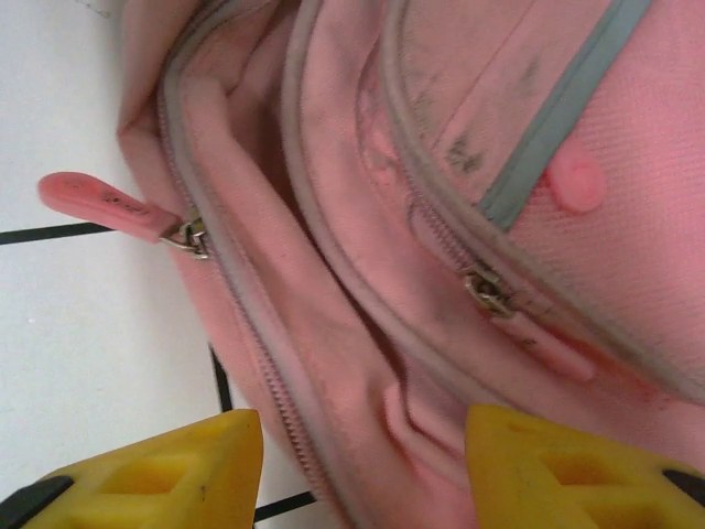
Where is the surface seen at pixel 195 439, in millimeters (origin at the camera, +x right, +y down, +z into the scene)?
(-28, 30, 76)

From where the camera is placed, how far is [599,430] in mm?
110

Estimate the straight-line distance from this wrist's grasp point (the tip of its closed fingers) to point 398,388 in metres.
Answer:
0.020

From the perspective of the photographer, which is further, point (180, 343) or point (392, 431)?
point (180, 343)

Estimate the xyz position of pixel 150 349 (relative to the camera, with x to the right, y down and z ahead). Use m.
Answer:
(-0.064, 0.025, 0.136)

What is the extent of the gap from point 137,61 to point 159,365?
0.286 feet

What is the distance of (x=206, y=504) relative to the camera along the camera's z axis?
0.208 ft

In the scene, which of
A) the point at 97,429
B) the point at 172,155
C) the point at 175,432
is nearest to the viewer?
the point at 175,432

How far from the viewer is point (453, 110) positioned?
10.4 cm

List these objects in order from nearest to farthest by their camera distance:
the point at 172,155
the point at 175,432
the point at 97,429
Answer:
the point at 175,432, the point at 172,155, the point at 97,429

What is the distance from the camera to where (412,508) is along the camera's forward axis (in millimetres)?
107

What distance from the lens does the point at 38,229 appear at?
0.442 ft

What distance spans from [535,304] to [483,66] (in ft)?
0.201

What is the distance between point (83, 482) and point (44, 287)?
9.1 cm

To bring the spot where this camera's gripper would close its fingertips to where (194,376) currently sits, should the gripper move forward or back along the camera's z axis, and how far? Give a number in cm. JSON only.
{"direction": "forward", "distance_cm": 4.5}

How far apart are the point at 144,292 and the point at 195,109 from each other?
65mm

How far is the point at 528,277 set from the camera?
10.2cm

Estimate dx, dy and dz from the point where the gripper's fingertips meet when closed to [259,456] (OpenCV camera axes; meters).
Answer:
(-0.022, 0.006, -0.001)

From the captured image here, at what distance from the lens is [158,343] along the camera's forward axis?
137 mm

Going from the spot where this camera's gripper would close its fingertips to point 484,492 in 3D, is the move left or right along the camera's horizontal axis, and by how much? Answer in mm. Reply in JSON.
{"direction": "right", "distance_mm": 23}

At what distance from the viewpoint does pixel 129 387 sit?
0.435 ft

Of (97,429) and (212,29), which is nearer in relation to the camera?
(212,29)

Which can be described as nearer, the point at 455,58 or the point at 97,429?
the point at 455,58

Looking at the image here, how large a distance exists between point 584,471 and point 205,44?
0.123 m

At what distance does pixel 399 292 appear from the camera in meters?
0.108

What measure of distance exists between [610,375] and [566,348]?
0.016m

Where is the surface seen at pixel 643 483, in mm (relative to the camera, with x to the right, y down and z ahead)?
(41, 30, 60)
